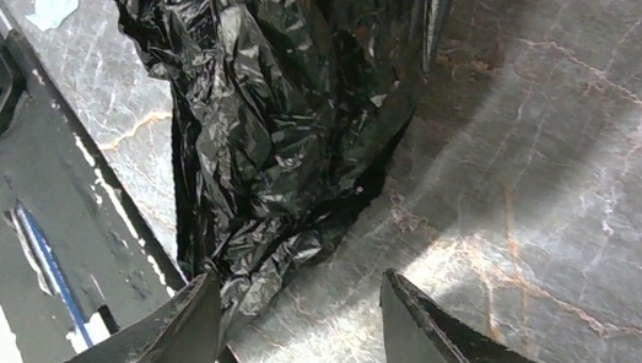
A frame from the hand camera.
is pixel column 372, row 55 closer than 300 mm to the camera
yes

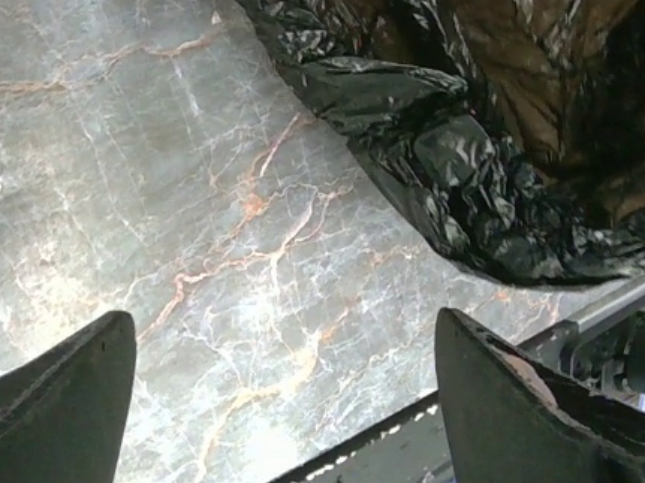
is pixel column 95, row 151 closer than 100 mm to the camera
no

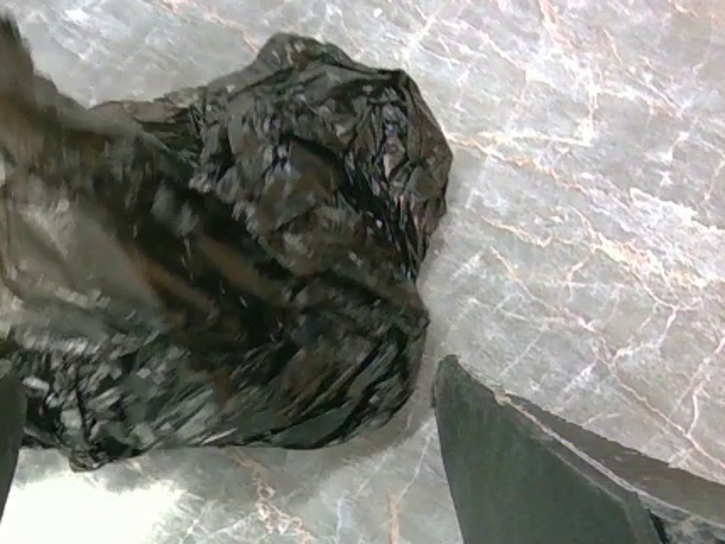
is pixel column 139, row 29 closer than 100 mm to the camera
no

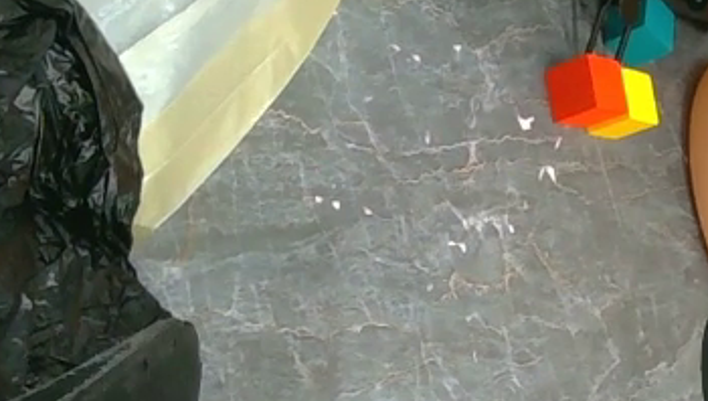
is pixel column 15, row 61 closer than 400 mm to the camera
yes

